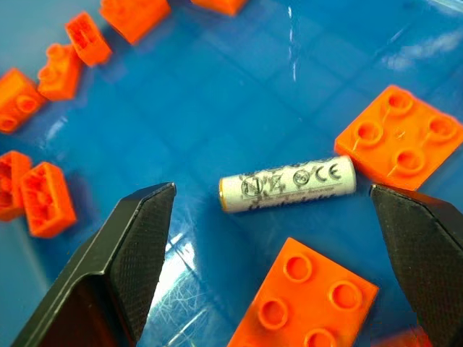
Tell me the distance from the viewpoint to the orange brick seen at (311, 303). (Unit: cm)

I'd estimate 8.6 centimeters.

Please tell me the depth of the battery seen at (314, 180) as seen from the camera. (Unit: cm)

It's about 10.0 centimeters away.

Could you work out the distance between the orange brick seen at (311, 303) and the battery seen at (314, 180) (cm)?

Approximately 4.0 centimeters.

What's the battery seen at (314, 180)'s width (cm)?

Around 1.4 centimeters, I'd say.

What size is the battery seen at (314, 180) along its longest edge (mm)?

Estimated 48 millimeters.

